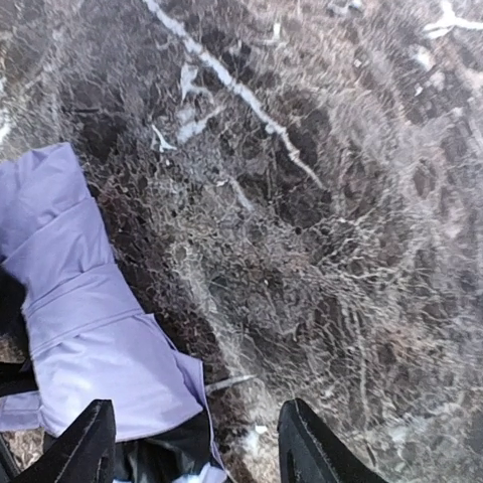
<question>distance left right from fingers to the lavender fabric seen at 85,322?</question>
<answer>Left by 4.2 cm.</answer>
<question>Tell me whether the lavender fabric seen at 85,322 is above or below the gripper axis in the wrist view, and how far.</question>
<answer>Up by 0.7 cm.</answer>
<question>What's the distance to the lavender fabric seen at 85,322 from the camera position?</question>
<answer>12.3 cm.</answer>
